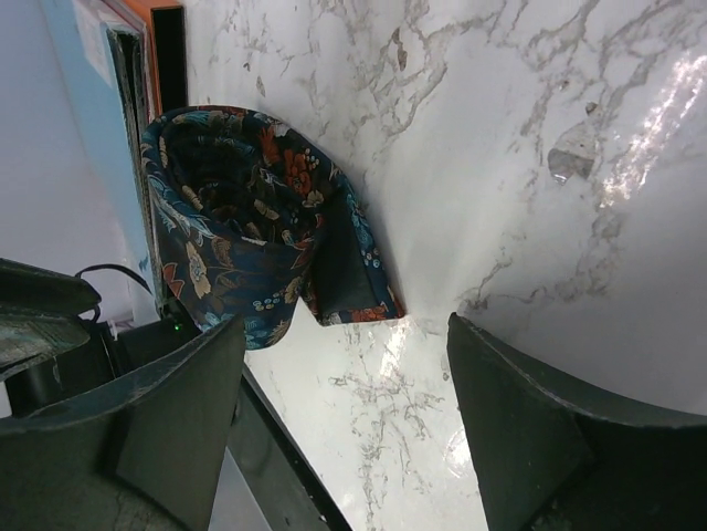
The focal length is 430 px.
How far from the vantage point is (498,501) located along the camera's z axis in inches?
4.00

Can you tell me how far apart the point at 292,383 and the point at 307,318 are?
6.4 cm

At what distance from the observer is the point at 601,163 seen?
0.10m

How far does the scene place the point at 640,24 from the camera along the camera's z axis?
89 mm

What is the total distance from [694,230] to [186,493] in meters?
0.12

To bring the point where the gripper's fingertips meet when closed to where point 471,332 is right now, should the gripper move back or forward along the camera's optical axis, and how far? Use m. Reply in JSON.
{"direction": "back", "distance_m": 0.024}

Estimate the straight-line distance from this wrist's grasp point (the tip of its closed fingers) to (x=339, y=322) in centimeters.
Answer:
5.9

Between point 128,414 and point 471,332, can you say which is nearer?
point 128,414

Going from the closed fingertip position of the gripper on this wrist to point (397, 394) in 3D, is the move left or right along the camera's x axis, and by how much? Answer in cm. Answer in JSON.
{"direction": "right", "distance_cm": 2.2}

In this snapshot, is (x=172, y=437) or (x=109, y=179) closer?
(x=172, y=437)

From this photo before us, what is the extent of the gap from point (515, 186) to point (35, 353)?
0.17 metres

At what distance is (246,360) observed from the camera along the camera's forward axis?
0.34 metres

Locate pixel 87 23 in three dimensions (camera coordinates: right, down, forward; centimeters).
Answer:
(-18.0, -16.5, 29.1)

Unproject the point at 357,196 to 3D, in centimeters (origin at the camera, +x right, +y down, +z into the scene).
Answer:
(0.2, -2.9, 17.9)

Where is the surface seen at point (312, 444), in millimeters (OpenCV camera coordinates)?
(-26, 116, 281)

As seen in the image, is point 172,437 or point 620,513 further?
point 172,437

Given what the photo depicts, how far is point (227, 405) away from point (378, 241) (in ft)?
0.28

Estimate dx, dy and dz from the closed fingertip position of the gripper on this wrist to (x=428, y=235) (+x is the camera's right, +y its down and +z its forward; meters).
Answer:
(0.029, -0.032, 0.003)

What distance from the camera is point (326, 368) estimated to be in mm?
239

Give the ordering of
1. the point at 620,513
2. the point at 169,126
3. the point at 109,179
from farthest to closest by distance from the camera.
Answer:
the point at 109,179 → the point at 169,126 → the point at 620,513

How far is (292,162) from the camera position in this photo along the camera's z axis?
0.669ft

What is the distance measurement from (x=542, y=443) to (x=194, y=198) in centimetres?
16.0

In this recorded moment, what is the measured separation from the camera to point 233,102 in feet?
0.82

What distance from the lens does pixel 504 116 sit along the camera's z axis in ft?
0.39

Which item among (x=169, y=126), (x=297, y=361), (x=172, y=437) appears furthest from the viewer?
(x=297, y=361)

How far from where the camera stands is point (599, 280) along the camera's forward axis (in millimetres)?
109
